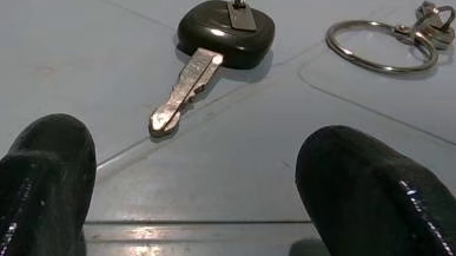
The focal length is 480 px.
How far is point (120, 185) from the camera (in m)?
0.129
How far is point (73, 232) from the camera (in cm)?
9.3
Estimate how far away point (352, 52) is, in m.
0.209
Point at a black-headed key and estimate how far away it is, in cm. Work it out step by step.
Position in the image: (229, 34)
Edges: (181, 21), (234, 68)
Apparent span = sqrt((234 - 181)^2 + (68 - 21)^2) = 71 px
Physical span ≈ 2.8 cm
Distance from the camera = focal length * physical span / apparent span = 480 * 2.8 / 71 = 18.9 cm
